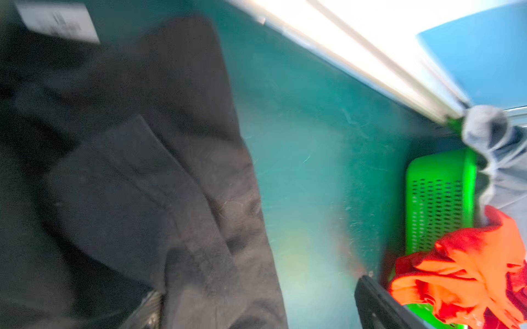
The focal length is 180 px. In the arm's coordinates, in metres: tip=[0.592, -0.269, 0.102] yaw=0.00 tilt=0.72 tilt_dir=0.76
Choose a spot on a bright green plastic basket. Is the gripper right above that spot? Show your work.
Bright green plastic basket: pixel (439, 199)
Where the gripper would land: (210, 234)
Error right in the image ≈ 0.368 m
Error up in the image ≈ 0.007 m
Image right, in the arm's axes = (cos(yaw), sin(yaw)) = (cos(0.00), sin(0.00)) = (1.000, 0.000)
Image up, in the arm's axes = (-sin(yaw), cos(yaw)) = (0.000, 1.000)
Move = error right × image right + error up × image up = 0.368 × (1.000, 0.000) + 0.007 × (0.000, 1.000) = (0.368, 0.007) m
Goal = tip + move = (0.592, -0.269) + (0.368, 0.007) = (0.960, -0.262) m
Length of the move = √(0.368² + 0.007²) = 0.368 m
Lined up (within 0.02 m)? 0.368 ≥ 0.02, so no
